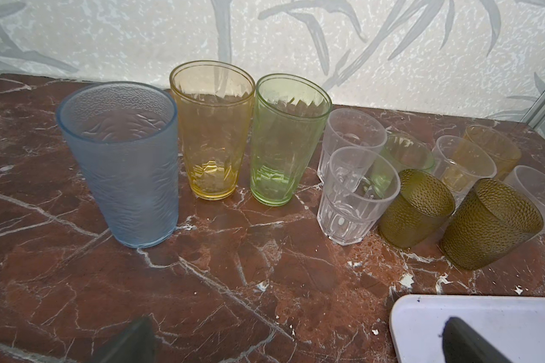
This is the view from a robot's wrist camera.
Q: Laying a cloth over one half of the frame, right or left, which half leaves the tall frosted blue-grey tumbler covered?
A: left
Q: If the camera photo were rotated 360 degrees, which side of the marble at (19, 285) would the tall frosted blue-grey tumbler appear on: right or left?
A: right
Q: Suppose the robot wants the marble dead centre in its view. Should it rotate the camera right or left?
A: left
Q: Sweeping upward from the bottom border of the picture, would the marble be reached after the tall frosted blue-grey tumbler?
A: no
